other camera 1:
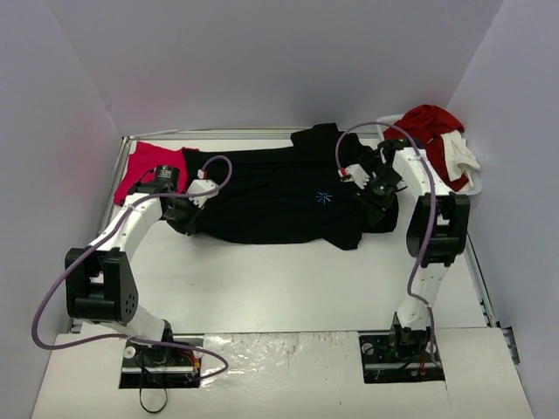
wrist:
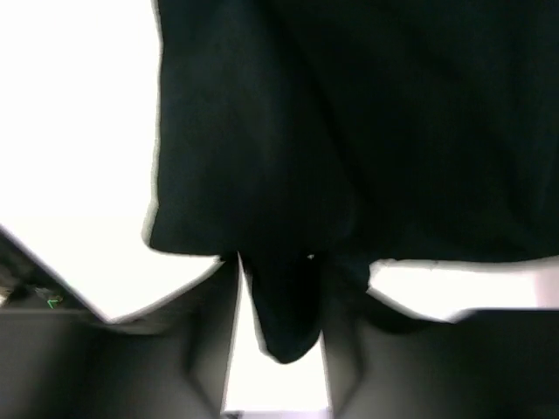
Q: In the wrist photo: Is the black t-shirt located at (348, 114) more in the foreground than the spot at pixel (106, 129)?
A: yes
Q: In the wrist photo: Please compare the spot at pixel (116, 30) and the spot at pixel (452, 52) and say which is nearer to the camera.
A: the spot at pixel (452, 52)
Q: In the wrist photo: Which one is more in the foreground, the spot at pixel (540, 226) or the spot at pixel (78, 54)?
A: the spot at pixel (540, 226)
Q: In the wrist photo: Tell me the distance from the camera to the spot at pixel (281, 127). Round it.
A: 15cm
